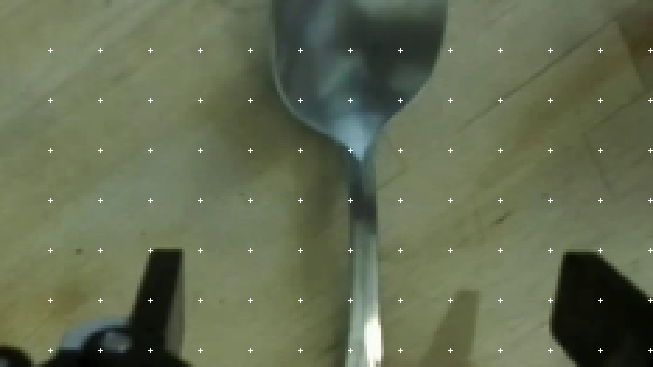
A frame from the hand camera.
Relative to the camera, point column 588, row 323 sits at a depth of 15.3 cm.
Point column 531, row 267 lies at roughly 20.9 cm from the camera.
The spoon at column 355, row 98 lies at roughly 16.2 cm from the camera.
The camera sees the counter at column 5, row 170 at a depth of 15.5 cm.
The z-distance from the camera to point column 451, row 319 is 20.7 cm.
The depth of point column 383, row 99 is 16.4 cm.
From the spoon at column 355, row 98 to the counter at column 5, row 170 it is 8.3 cm.
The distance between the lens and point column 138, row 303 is 12.6 cm.
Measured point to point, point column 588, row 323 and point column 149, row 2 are 11.7 cm apart.
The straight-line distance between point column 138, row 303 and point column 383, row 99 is 7.4 cm.
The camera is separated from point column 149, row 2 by 15.3 cm.
